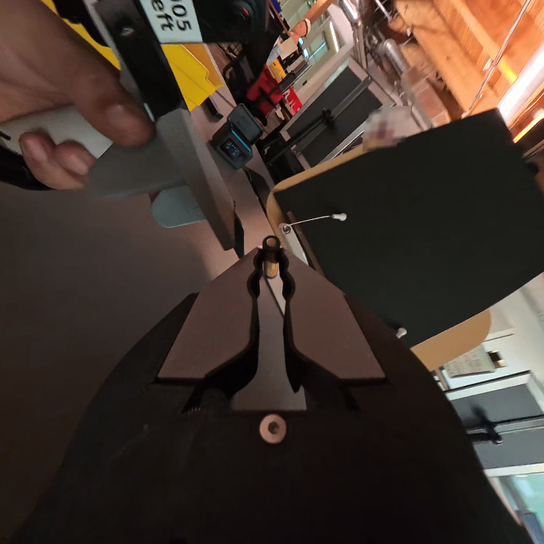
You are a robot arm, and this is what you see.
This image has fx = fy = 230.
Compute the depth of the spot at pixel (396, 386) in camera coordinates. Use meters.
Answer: 0.062 m from the camera.
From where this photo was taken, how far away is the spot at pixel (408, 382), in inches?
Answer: About 2.5 in.
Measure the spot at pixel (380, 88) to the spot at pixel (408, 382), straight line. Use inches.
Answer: About 35.1 in apart.
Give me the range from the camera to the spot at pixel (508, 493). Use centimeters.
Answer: About 360.4 cm from the camera.
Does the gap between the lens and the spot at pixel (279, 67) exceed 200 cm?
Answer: yes
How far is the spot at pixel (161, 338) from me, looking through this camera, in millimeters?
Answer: Maybe 75 mm.
